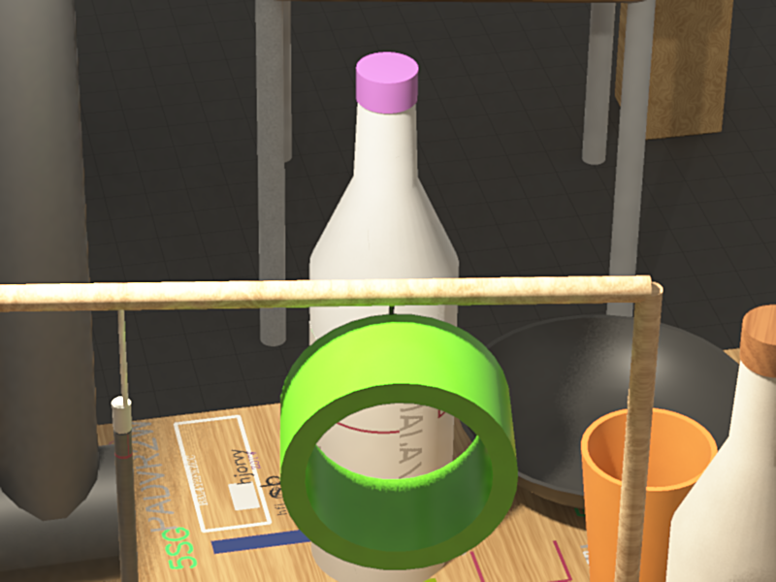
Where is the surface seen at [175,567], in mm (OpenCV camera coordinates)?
(-115, 150, 1569)

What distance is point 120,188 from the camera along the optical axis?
11.308 feet

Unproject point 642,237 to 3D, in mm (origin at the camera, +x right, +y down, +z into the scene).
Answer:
(296, -63, 3375)

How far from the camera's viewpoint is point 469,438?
5.267 ft

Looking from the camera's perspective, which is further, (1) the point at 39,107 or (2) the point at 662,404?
(2) the point at 662,404

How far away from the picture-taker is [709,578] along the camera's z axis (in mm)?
1281

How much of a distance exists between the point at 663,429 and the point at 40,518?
1.113ft

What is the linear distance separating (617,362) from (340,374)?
0.560 meters

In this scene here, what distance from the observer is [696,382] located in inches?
66.07

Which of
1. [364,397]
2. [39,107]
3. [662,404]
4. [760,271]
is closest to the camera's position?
[364,397]

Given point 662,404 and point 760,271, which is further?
point 760,271

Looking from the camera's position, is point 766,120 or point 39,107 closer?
point 39,107

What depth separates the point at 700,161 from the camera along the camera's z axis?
351.4 cm

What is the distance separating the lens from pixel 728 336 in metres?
3.213

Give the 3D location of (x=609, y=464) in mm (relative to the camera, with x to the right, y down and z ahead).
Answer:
(117, 91, 1528)

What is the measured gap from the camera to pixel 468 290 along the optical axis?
3.855 feet

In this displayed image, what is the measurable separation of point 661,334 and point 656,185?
70.39 inches

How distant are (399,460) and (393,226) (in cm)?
13.6

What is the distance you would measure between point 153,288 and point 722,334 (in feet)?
6.883

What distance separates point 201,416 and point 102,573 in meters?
0.276

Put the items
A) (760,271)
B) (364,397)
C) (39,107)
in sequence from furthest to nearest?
(760,271) > (39,107) > (364,397)

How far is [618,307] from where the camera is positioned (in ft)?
10.373

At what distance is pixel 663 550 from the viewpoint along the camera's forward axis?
58.81 inches
